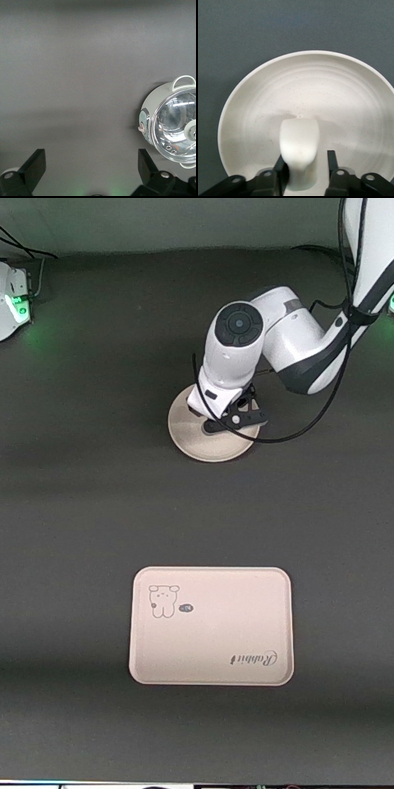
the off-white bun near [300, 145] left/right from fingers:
Left: 0.5 cm.
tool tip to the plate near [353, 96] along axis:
3.3 cm.
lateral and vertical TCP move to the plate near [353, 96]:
Right: 4.8 cm, up: 6.7 cm.
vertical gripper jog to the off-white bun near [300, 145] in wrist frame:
Up: 3.2 cm.
